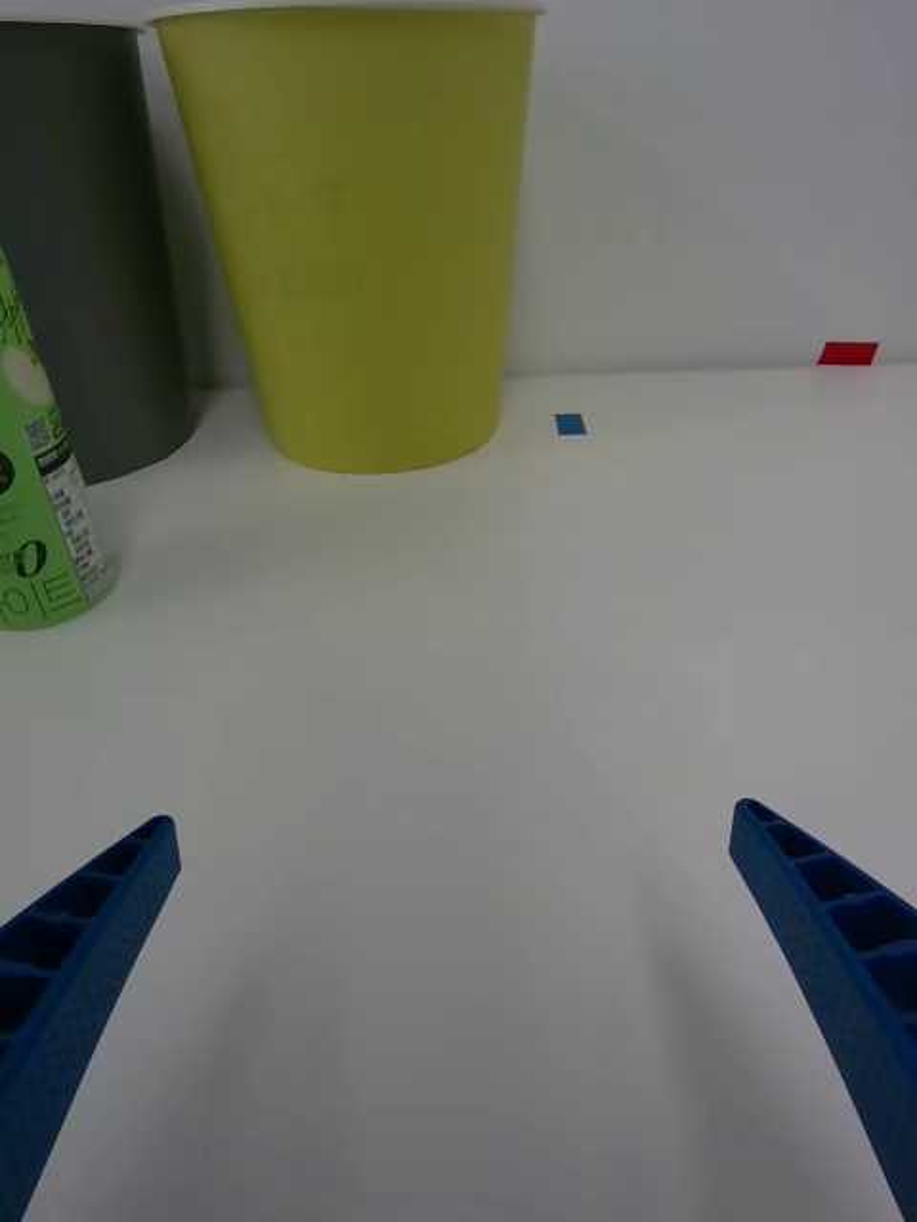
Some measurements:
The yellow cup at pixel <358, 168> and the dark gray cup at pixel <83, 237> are 0.16 m apart.
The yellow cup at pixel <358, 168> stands 0.22 m high.
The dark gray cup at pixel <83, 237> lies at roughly 0.40 m from the camera.
